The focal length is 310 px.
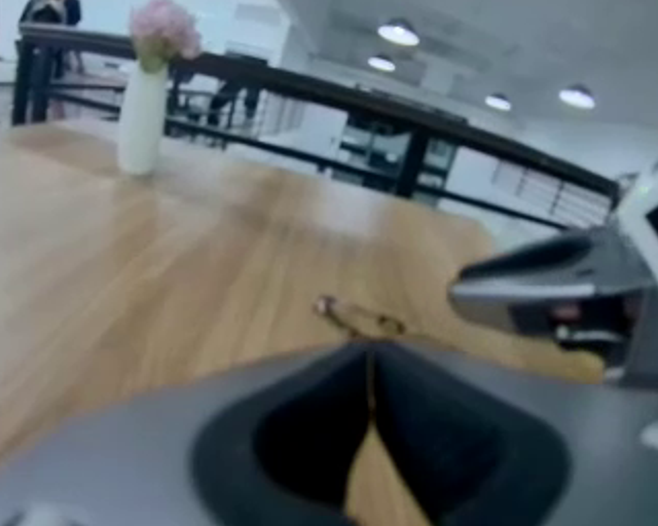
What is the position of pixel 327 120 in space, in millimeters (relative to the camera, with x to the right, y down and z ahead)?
(-66, -2891, 5850)

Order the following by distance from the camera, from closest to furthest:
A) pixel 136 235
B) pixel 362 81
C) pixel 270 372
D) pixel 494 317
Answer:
pixel 270 372 < pixel 494 317 < pixel 136 235 < pixel 362 81

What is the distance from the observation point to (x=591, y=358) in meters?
0.304

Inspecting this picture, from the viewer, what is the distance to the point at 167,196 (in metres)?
0.447

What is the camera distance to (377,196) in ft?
2.460

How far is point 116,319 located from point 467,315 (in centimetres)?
25.8

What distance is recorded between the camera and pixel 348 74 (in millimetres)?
5529

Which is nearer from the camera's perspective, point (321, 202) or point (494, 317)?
point (494, 317)

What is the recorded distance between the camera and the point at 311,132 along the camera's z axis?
591.2 centimetres

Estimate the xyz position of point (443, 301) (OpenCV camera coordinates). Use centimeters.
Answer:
(14.0, 5.1, 37.6)

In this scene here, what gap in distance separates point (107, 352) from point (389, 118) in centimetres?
80.2

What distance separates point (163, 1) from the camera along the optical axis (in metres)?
0.318

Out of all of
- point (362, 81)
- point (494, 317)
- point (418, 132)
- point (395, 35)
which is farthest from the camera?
point (362, 81)

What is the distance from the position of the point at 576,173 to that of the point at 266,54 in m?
4.739

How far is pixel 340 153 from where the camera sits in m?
6.210

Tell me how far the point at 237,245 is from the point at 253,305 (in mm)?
114

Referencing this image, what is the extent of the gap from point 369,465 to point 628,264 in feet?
0.582

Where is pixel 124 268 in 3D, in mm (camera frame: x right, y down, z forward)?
(-199, 12, 284)

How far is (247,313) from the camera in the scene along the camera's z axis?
0.283 meters

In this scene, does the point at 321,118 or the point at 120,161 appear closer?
the point at 120,161

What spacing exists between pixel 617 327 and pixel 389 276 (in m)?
0.298

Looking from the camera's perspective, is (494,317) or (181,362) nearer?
(494,317)

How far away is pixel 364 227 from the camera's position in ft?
1.792
